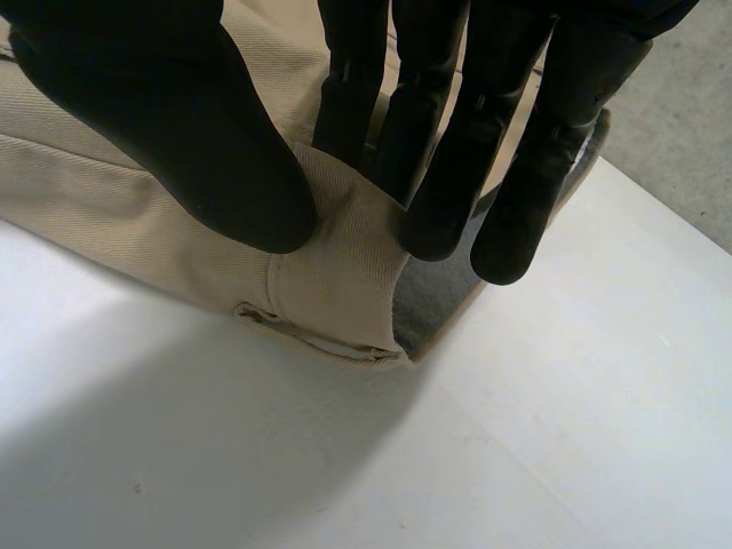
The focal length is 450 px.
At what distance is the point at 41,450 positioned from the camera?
105mm

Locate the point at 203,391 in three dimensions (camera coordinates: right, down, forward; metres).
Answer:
(-0.046, 0.035, 0.131)

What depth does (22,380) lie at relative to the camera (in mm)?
113

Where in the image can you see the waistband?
(344, 287)

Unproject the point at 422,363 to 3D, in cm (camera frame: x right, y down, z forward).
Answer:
(2.4, 3.7, 18.0)

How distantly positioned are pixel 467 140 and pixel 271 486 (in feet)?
0.354

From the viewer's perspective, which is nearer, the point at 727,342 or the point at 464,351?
the point at 464,351

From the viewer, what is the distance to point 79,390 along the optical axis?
117 millimetres

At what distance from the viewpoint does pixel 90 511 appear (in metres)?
0.101

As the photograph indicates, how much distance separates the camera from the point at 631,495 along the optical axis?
18.4 cm

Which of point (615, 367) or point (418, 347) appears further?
point (615, 367)

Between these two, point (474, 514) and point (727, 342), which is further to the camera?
point (727, 342)

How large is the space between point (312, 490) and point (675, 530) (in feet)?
0.520

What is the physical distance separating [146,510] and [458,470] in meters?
0.097

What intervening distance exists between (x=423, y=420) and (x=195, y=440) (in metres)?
0.079

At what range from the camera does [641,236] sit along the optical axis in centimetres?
43.2

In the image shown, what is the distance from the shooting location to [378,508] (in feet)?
0.430

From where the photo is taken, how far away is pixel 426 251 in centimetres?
11.9
